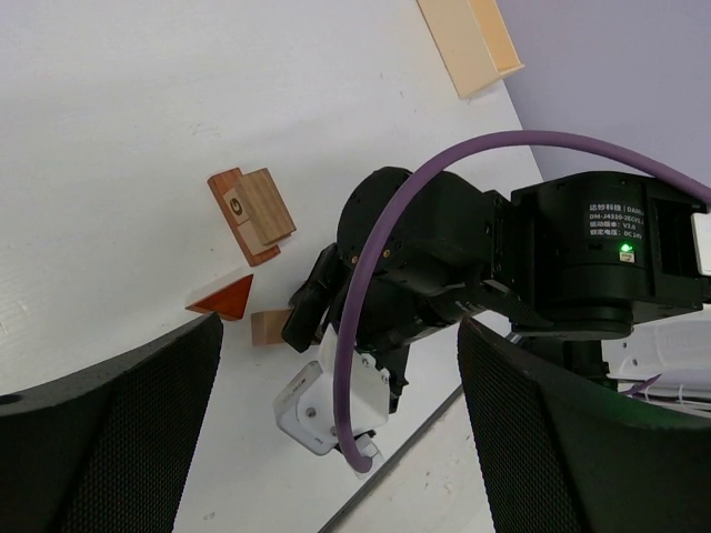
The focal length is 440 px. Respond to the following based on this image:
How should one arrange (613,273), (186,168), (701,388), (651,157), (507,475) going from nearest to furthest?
(507,475) → (613,273) → (186,168) → (651,157) → (701,388)

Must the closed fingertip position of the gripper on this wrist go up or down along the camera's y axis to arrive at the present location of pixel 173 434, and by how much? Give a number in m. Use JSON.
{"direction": "down", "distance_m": 0.025}

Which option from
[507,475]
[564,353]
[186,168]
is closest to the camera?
[507,475]

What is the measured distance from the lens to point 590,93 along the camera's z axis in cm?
69.8

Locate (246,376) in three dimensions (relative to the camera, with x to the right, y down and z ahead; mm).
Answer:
(-97, 97, 390)

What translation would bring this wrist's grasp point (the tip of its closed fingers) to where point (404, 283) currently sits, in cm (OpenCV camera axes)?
(3.3, -1.0, 8.1)

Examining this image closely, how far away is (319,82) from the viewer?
49.7cm

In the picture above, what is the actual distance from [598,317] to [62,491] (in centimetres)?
21.5

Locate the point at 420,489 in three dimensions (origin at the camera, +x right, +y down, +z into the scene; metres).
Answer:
(0.074, 0.246, 0.483)

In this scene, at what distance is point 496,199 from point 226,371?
271mm

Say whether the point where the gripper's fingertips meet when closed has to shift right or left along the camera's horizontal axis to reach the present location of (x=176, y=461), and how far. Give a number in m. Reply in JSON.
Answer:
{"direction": "left", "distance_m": 0.041}

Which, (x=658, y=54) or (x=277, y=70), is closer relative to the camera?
(x=277, y=70)

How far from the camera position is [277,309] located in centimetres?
41.9

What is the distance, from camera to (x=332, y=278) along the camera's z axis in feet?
1.088

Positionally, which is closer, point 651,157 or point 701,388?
point 651,157

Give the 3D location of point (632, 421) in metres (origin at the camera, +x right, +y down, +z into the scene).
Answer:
(0.040, 0.022, 0.061)

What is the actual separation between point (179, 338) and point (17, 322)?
26.2 centimetres

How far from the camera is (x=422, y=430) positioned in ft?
1.662

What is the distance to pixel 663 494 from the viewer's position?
54mm

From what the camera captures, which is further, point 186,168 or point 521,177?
point 521,177

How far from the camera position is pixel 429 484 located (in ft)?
1.608

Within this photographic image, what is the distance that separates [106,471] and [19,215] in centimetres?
30.8

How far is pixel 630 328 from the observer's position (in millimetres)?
211

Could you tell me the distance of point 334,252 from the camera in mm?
342

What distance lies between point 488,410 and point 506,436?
0.043ft

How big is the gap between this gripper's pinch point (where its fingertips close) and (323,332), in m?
0.150
